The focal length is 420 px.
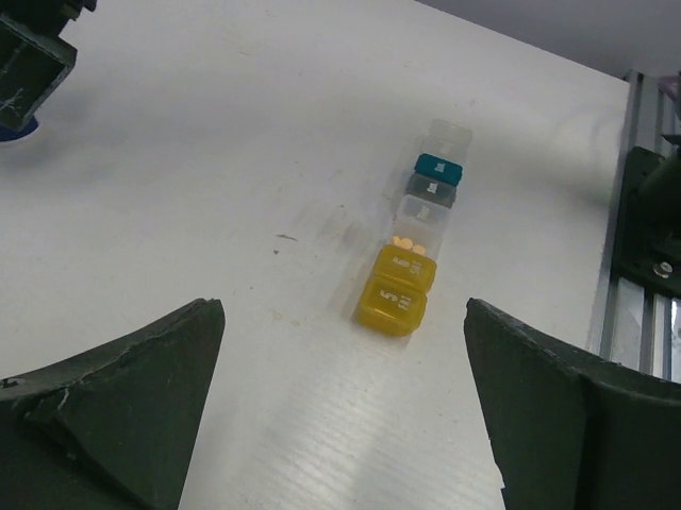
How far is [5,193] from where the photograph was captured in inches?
12.11

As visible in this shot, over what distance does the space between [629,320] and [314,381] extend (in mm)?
253

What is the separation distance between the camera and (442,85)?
0.482 meters

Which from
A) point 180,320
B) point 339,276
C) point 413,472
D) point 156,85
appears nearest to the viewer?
point 180,320

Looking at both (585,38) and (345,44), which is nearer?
(345,44)

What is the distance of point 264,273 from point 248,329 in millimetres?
45

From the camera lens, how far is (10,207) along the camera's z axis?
301 mm

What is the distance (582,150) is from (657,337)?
0.220 m

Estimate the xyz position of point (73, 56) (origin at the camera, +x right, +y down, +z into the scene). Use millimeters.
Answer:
(-163, -124, 252)

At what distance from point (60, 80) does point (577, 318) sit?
0.391 m

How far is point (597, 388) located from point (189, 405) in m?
0.103

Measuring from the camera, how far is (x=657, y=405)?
0.192 feet

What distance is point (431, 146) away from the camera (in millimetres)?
385

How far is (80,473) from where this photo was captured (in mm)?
73

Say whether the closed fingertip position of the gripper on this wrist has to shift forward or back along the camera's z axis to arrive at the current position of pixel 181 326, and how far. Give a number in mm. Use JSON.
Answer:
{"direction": "back", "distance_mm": 35}

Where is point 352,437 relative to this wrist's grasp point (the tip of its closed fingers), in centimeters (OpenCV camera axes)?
(0.7, 8.6, 9.2)

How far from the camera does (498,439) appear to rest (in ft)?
0.375

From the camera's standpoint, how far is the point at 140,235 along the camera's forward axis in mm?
303

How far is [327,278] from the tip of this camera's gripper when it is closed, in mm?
155

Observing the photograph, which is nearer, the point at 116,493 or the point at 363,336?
the point at 116,493

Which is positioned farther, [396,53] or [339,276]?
[396,53]

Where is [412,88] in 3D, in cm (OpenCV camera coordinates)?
(8.0, -19.3, 46.9)

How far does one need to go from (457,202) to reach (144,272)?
0.854 feet

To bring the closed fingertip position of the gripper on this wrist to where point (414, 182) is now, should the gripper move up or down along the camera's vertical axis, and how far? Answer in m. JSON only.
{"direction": "up", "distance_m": 0.082}

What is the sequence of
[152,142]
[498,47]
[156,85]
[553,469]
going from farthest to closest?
[498,47] → [156,85] → [152,142] → [553,469]

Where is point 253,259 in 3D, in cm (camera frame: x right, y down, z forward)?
(-6.3, 0.0, 30.4)

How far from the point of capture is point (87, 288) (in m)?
0.273
